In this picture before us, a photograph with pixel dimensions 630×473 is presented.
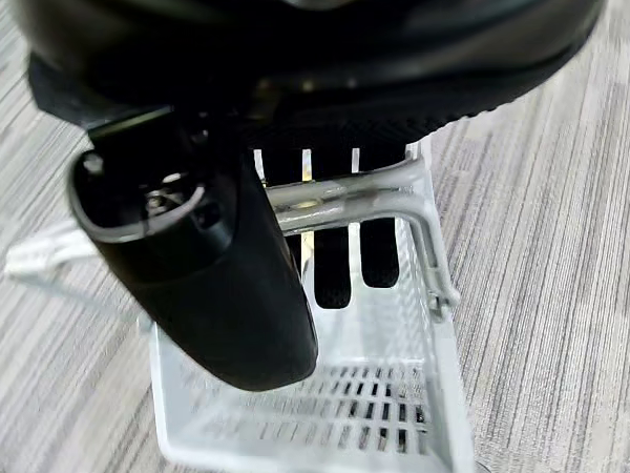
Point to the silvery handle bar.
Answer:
(360,190)

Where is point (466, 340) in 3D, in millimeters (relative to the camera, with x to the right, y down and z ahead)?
(271, 186, 568)

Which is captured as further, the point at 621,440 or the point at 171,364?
the point at 621,440

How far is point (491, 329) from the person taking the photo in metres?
0.570

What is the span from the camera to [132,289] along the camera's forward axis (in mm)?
57

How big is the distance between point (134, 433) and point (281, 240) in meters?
0.711

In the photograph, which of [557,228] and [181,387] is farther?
[557,228]

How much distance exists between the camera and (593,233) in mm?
620

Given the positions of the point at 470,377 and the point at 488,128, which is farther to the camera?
the point at 488,128

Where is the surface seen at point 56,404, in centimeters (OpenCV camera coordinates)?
(-53.3, 34.5, 61.9)

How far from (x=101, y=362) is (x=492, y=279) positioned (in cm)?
81.0

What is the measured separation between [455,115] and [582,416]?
66.8cm

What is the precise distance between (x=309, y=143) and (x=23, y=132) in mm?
1391

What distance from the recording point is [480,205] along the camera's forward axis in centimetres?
67.5

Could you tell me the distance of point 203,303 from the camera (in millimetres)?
60

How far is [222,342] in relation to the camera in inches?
2.70

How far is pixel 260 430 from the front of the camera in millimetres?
296

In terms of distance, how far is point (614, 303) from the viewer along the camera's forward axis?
565 millimetres
